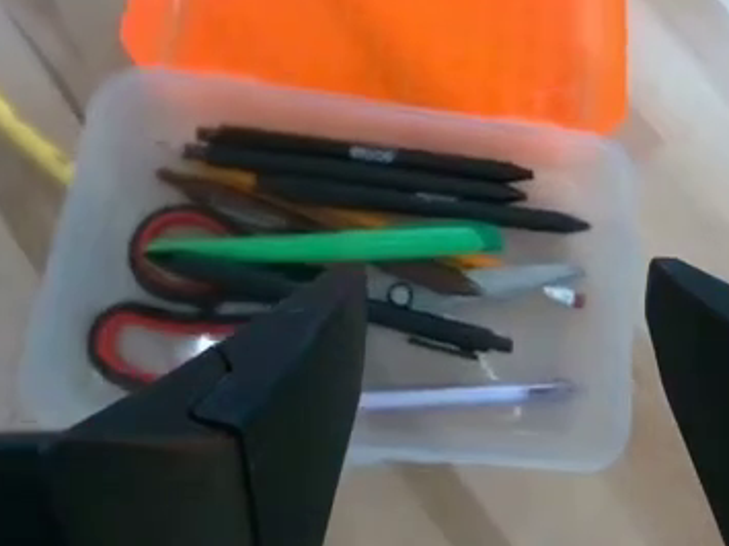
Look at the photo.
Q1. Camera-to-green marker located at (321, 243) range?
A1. 266 millimeters

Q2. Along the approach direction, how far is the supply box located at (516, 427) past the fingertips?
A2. 127 millimeters

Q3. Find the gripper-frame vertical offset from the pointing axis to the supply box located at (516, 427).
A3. Down: 135 millimeters

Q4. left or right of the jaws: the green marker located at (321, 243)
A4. Left

